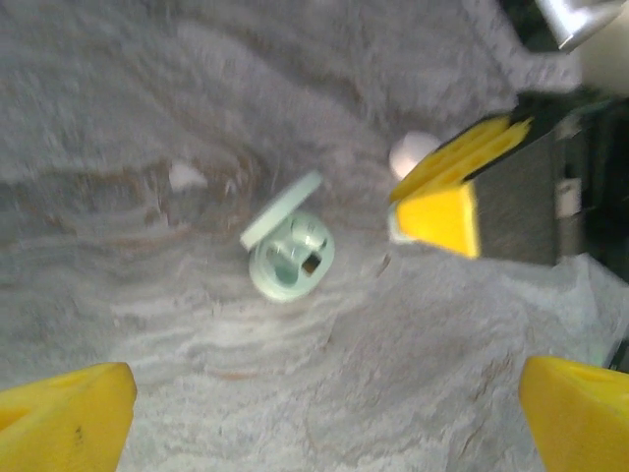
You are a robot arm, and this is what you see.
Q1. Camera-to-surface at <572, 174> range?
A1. Approx. 0.155 m.

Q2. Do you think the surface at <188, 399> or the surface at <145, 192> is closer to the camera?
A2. The surface at <188, 399>.

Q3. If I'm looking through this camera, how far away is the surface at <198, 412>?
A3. Approx. 0.174 m.

